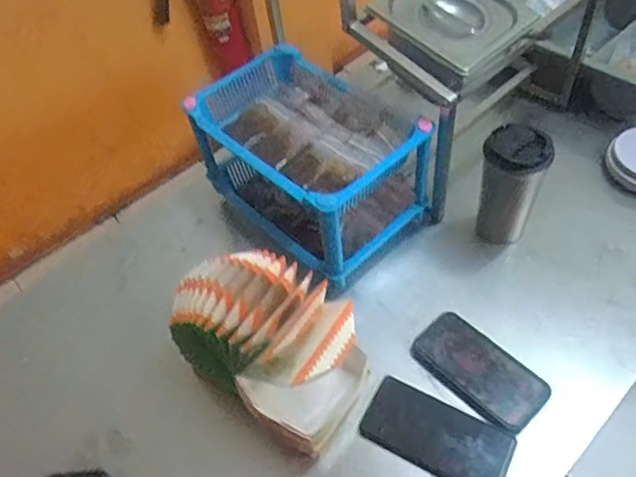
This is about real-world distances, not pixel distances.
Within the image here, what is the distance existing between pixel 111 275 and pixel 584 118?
0.808 metres

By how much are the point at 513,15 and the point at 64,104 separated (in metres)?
1.313

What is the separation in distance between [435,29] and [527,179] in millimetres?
223

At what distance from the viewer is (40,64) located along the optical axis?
144.7 cm

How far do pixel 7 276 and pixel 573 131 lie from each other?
1586 mm

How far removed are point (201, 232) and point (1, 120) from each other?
1.030 meters

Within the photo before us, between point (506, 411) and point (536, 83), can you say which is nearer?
point (506, 411)

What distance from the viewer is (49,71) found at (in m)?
1.467

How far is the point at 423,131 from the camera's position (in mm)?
665

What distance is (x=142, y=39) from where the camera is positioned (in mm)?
1489

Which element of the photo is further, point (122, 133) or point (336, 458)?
point (122, 133)

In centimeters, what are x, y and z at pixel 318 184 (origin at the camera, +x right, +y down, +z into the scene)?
(0.1, -6.9, 69.4)

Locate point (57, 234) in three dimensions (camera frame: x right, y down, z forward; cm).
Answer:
(-83.2, -1.4, 172.3)

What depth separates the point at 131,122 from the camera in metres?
1.653

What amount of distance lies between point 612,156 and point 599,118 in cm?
12.6

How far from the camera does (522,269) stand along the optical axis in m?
0.795

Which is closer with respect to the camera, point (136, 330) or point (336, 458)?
point (336, 458)

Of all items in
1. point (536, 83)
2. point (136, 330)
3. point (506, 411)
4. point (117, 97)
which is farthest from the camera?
point (117, 97)

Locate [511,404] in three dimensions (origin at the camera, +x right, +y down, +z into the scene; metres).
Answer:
(0.226, 0.193, 0.630)

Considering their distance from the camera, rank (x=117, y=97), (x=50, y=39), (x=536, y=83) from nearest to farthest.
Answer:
(x=536, y=83) < (x=50, y=39) < (x=117, y=97)

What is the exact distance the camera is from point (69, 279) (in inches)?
32.49

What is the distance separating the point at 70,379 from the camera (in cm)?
76.2

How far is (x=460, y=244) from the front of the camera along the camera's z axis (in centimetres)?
81.0
